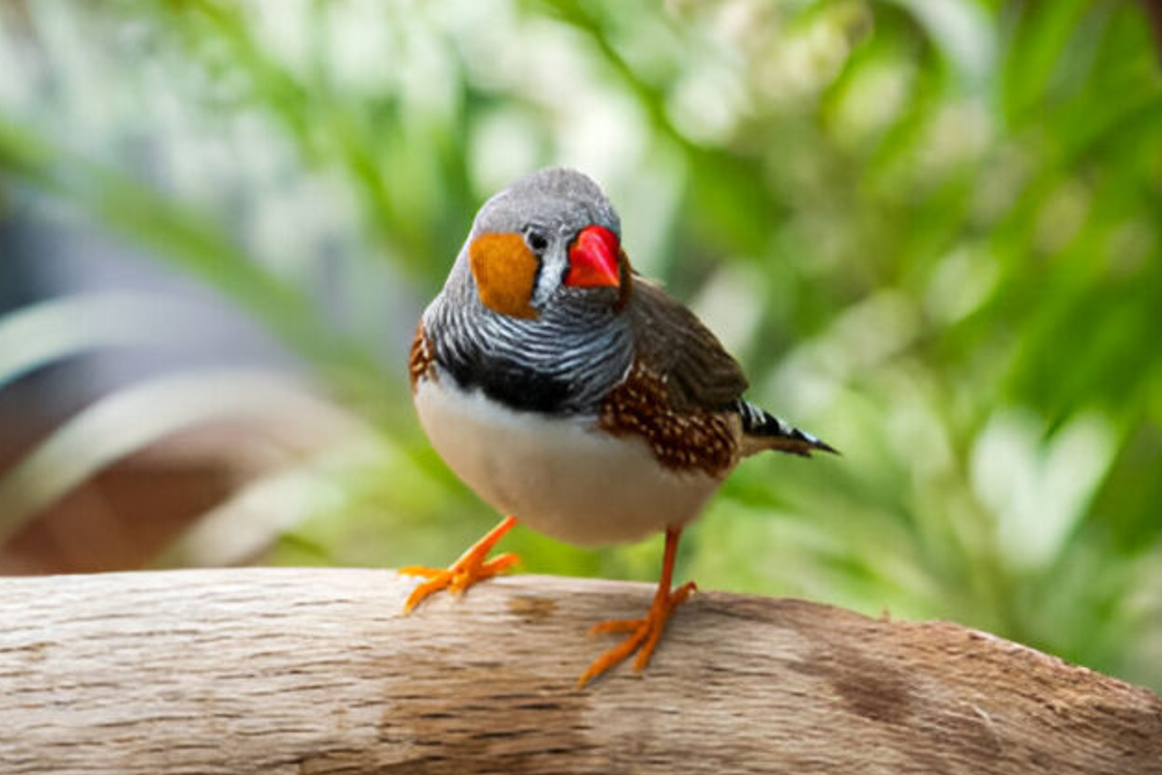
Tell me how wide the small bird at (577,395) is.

4.6 cm or so.

